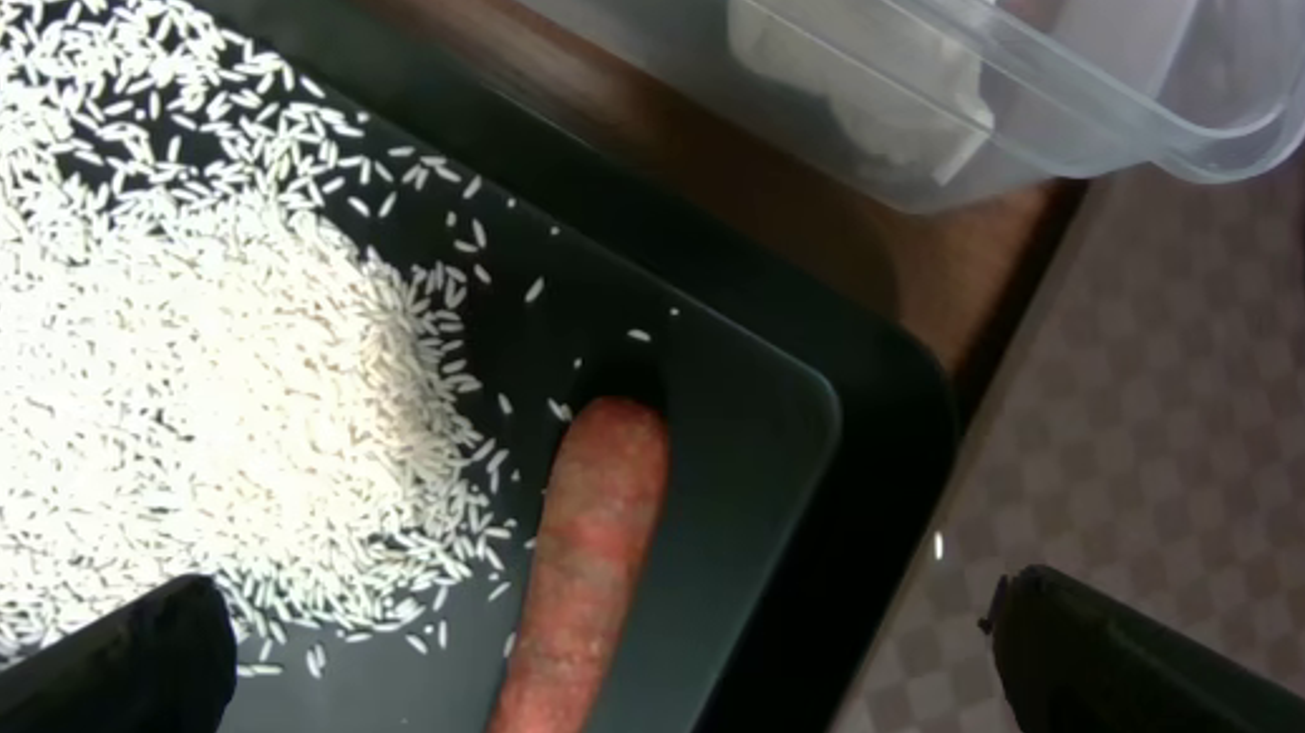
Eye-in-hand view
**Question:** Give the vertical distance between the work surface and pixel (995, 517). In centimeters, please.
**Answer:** 0.0 cm

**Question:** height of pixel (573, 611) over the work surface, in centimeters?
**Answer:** 2.4 cm

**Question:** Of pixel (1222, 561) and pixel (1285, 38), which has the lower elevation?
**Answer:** Pixel (1222, 561)

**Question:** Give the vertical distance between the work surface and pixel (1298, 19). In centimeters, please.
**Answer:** 8.9 cm

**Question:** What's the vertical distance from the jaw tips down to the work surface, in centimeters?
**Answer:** 11.6 cm

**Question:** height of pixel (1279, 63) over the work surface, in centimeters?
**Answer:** 9.0 cm

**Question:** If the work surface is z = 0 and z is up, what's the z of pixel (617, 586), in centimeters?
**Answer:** 2.5 cm

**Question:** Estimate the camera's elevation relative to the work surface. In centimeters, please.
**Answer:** 21.3 cm

